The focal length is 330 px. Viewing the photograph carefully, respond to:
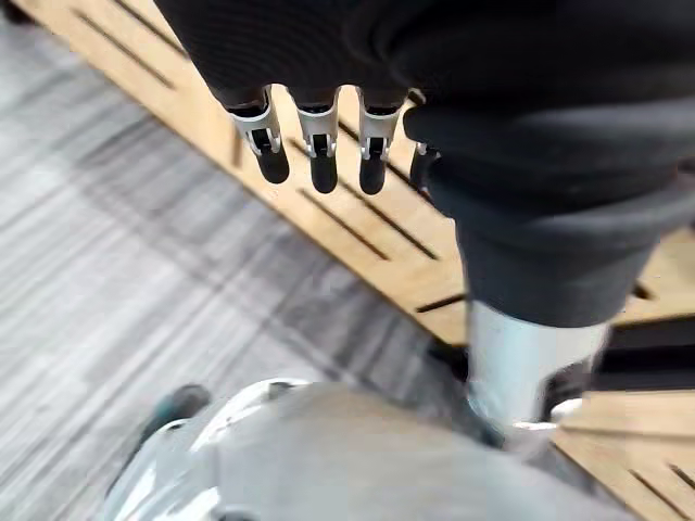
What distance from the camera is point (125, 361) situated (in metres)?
0.557

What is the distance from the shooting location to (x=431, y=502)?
0.402ft

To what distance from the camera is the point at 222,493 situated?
0.182 metres

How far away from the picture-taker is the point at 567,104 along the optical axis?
4.8cm

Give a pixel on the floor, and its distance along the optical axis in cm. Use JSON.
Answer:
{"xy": [110, 218], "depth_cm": 61.5}

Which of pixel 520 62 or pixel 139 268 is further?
pixel 139 268

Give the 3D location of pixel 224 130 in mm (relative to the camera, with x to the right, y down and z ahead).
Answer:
(-253, -267, 631)

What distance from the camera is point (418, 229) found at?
1.837ft

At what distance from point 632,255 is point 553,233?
18mm

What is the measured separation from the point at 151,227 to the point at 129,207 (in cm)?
5.4

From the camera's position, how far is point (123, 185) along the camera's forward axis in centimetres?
64.1

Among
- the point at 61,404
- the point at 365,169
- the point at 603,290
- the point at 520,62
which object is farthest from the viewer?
the point at 61,404

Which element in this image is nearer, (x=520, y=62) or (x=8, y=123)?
(x=520, y=62)

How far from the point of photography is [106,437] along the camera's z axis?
20.37 inches

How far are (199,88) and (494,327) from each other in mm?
673

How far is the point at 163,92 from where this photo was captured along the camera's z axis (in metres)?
0.639

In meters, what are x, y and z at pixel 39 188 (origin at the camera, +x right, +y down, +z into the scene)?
(-0.566, -0.147, 0.587)

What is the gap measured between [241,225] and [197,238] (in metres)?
0.091
